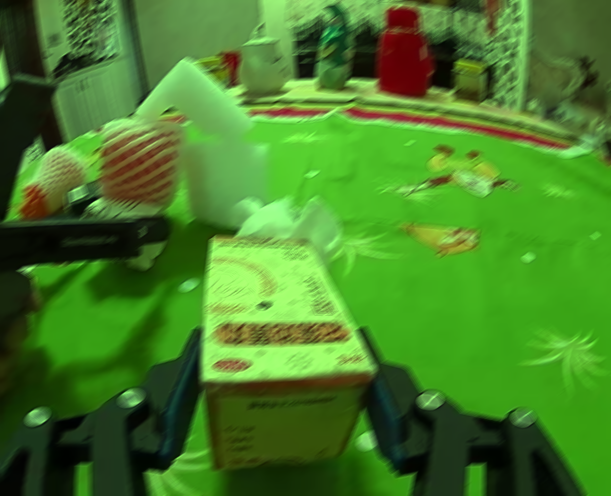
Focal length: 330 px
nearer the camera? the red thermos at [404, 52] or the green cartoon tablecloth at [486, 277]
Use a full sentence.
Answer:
Between the red thermos at [404, 52] and the green cartoon tablecloth at [486, 277], the one closer to the camera is the green cartoon tablecloth.
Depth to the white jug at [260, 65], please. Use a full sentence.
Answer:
The z-distance from the camera to the white jug at [260, 65] is 686 millimetres.
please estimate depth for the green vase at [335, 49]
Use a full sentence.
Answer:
The camera sees the green vase at [335, 49] at a depth of 698 millimetres.
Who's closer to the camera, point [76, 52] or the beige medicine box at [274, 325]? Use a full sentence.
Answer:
In this photo, of point [76, 52] and the beige medicine box at [274, 325], the one closer to the camera is the beige medicine box at [274, 325].
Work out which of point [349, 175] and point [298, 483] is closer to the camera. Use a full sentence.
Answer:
Measured from the camera, the closer of point [349, 175] and point [298, 483] is point [298, 483].
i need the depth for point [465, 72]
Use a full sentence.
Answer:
The depth at point [465, 72] is 668 millimetres.
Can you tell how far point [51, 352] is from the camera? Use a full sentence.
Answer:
The estimated depth of point [51, 352] from the camera is 163 millimetres.
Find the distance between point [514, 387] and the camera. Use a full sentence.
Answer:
The distance between the lens and point [514, 387] is 144 millimetres.
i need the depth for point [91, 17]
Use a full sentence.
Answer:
From where the picture was taken, point [91, 17] is about 2226 millimetres away.
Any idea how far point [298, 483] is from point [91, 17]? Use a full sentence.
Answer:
In the real scene, point [298, 483] and point [91, 17] are separated by 3971 millimetres, point to point.
